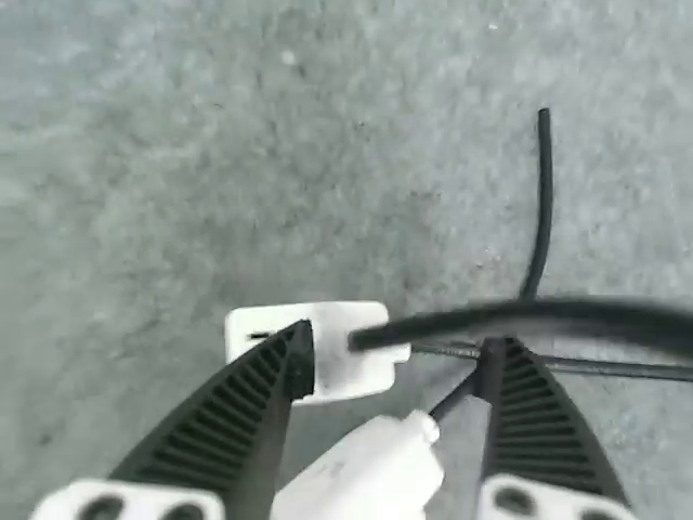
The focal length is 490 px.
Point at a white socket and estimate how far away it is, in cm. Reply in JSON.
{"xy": [336, 379], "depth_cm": 15.3}
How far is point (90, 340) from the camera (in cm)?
15.6
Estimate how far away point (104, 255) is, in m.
0.16
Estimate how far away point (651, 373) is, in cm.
17.8
